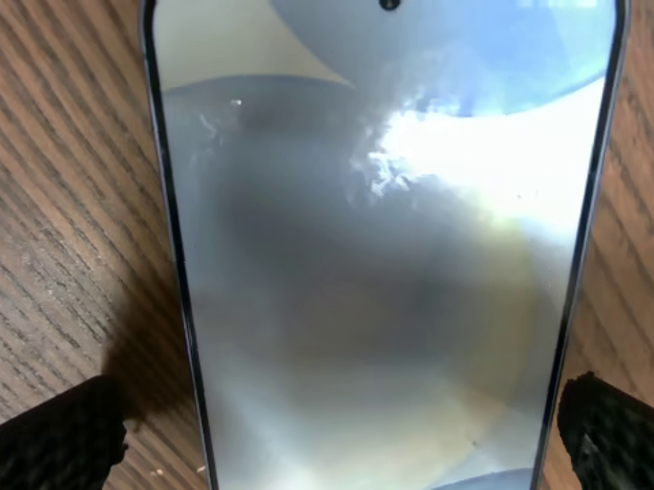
> Find the depth of the spot at (406, 398). Tell me briefly.
It's roughly 9.9 centimeters from the lens.
> Find the depth of the spot at (601, 85). Tell me briefly.
It's roughly 8.0 centimeters from the lens.
> Find the depth of the spot at (636, 429). Tell me briefly.
It's roughly 7.1 centimeters from the lens.
> Find the depth of the spot at (496, 409). Tell me briefly.
It's roughly 10.2 centimeters from the lens.
> Find the depth of the spot at (248, 441). Tell me briefly.
It's roughly 10.1 centimeters from the lens.
